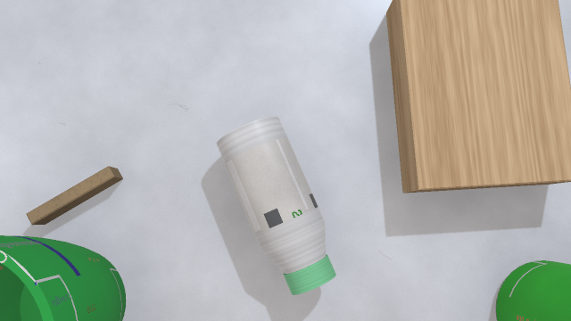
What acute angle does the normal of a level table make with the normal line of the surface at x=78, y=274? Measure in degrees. 87 degrees.
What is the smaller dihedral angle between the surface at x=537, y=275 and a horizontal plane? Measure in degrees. 90 degrees.
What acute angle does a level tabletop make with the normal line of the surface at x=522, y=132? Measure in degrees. 90 degrees.
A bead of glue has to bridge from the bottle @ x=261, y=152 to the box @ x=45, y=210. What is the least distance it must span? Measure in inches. 2.7 inches.
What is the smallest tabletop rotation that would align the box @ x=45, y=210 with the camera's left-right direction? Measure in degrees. 31 degrees.
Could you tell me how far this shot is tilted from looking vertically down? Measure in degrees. 7 degrees.
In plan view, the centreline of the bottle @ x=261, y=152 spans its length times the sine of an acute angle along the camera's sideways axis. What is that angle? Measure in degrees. 27 degrees.
